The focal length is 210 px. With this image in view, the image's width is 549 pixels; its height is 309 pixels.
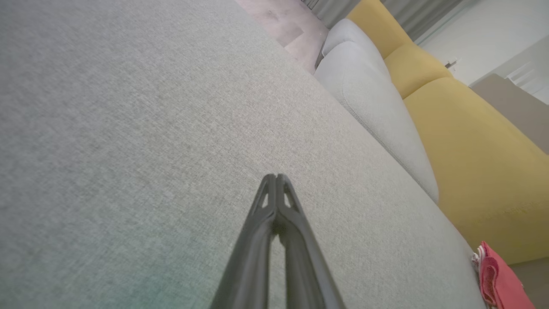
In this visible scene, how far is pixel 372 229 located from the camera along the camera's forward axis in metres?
0.228

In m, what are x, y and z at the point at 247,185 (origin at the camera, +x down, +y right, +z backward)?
(0.017, -0.020, -0.160)

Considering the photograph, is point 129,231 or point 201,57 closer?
point 129,231

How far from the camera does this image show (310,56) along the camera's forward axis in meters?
1.809

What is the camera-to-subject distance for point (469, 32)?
1.965m

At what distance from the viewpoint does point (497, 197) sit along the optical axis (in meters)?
0.638

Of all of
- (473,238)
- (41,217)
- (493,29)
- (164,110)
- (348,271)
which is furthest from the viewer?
(493,29)

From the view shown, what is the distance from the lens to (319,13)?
10.084 feet

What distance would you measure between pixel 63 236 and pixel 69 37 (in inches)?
5.14

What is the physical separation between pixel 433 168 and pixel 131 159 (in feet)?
3.633

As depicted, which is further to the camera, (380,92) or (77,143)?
(380,92)

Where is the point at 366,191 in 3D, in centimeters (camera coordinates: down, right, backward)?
(3.4, 11.5, -26.0)

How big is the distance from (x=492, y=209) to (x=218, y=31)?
2.991ft

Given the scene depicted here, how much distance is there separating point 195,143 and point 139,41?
10.0cm

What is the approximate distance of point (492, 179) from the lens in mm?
683

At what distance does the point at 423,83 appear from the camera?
148.2cm

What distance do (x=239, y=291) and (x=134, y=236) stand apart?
86 millimetres

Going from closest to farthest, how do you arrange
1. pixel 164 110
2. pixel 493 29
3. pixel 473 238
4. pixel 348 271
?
pixel 164 110
pixel 348 271
pixel 473 238
pixel 493 29

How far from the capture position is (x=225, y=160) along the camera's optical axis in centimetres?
15.9

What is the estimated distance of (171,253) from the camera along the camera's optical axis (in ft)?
0.376

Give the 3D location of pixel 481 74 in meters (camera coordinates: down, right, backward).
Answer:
(-0.674, 1.551, -1.487)

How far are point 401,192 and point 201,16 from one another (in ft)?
1.231

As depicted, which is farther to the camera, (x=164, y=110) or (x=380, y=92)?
(x=380, y=92)
